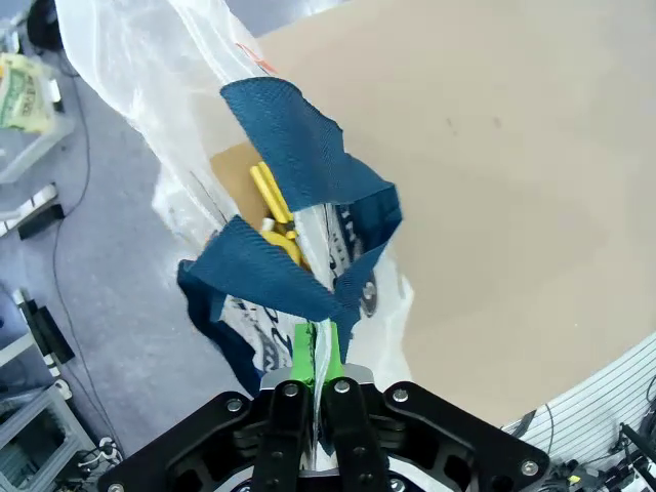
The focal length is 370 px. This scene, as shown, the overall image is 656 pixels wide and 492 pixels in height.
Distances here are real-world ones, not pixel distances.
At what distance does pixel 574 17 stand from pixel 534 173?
0.235m

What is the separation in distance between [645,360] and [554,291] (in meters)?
0.501

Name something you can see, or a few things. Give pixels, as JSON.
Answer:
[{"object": "tan packet", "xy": [235, 169]}]

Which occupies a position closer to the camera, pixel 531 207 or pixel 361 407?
pixel 361 407

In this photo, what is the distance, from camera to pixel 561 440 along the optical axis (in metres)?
0.670

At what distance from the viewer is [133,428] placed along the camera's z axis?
1484mm

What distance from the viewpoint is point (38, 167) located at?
1153 millimetres

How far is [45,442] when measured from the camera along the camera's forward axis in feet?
4.206

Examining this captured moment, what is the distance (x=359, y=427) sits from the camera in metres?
0.089

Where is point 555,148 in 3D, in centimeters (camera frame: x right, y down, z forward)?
(26.5, -14.0, 37.7)

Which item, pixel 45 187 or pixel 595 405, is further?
pixel 45 187

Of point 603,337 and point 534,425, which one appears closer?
point 603,337

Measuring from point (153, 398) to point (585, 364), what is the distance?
62.76 inches

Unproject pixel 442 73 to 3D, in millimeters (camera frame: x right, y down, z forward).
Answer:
(119, -212, 363)

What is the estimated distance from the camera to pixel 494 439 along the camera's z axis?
84 millimetres

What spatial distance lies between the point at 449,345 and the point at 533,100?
1.042 feet

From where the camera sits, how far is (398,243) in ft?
1.343

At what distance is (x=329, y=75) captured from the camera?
36.7 cm
